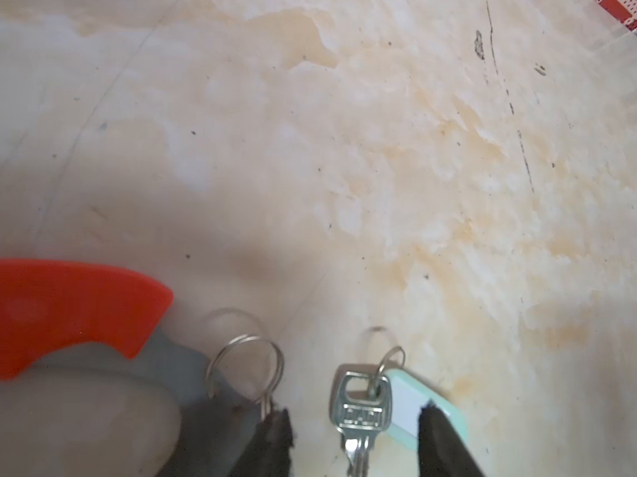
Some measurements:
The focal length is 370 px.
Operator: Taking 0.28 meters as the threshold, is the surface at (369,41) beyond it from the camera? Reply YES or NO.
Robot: NO.
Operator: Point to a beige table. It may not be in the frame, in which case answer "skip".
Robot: (389,120)
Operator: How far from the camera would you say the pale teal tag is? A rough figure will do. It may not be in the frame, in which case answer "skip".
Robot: 0.15 meters.
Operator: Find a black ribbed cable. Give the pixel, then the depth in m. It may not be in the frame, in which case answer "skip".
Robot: skip
